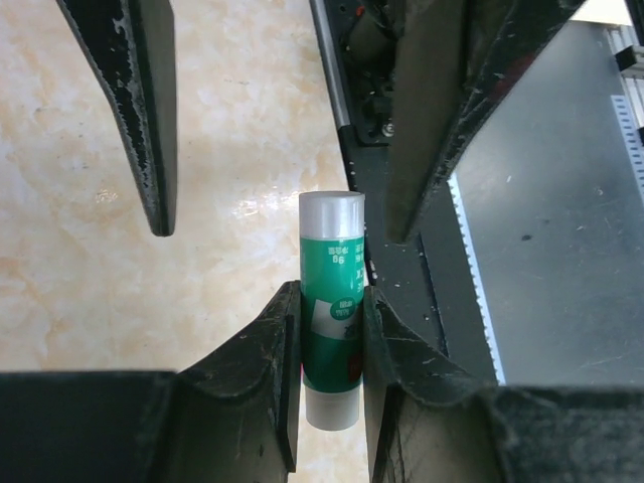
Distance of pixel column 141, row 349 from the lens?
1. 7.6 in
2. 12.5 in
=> 2
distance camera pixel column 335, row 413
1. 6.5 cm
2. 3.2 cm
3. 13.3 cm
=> 3
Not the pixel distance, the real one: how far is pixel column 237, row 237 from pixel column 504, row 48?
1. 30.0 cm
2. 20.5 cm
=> 1
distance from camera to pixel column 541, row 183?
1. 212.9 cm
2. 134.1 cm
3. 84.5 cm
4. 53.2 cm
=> 4
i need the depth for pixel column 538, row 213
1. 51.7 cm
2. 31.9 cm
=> 1
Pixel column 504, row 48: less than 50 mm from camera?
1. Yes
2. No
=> 2
